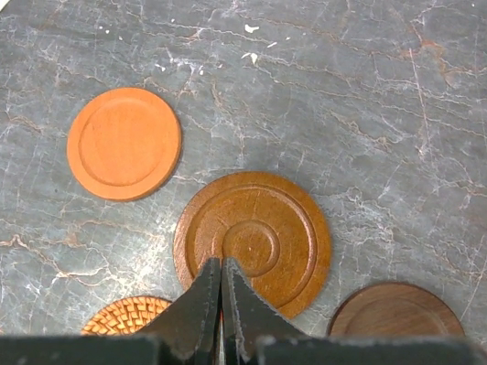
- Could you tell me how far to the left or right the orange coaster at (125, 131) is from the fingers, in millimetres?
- left by 75 mm
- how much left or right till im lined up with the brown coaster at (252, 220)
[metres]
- right by 0.02 m
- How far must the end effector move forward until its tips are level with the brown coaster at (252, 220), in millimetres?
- 96 mm
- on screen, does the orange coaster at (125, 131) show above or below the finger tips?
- above
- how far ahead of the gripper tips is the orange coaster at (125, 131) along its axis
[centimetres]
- 16 cm
